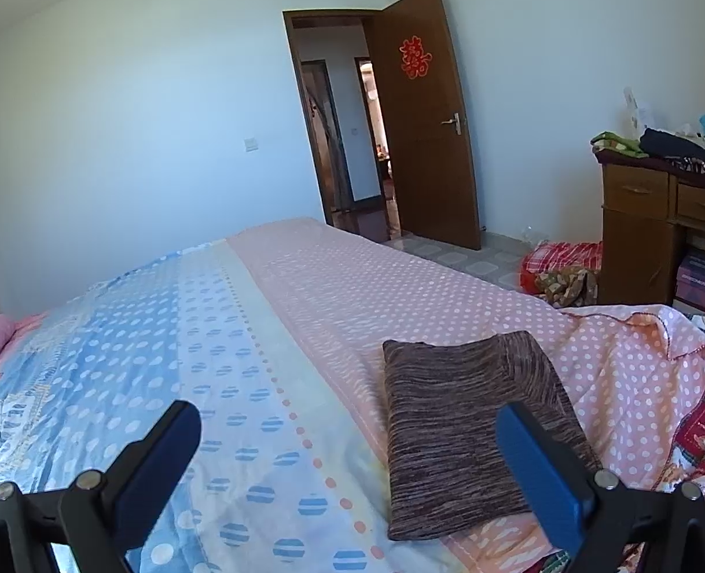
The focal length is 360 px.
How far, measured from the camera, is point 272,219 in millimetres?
2524

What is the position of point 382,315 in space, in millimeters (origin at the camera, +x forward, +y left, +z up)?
(647, -54, -52)

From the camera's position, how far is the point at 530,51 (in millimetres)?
1534

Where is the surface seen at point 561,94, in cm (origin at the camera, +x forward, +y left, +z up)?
(150.5, -115.0, 107.3)

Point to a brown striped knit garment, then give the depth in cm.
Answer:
(466, 429), 31.3 cm

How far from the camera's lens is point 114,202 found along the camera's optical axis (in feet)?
6.471

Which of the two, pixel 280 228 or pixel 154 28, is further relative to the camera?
pixel 154 28

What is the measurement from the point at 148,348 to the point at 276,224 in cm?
104.5

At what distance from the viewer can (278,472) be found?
350mm

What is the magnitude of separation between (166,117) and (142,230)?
800 mm

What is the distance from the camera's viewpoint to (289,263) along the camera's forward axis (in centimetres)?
102.1

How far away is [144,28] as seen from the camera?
168.9 cm

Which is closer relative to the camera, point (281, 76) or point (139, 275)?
point (139, 275)

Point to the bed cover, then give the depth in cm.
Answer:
(356, 279), 82.9 cm

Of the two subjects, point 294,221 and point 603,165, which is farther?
point 294,221

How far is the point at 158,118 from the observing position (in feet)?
6.467

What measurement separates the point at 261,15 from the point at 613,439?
2.960 meters

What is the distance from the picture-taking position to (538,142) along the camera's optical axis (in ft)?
5.886

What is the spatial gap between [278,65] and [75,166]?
5.305 feet
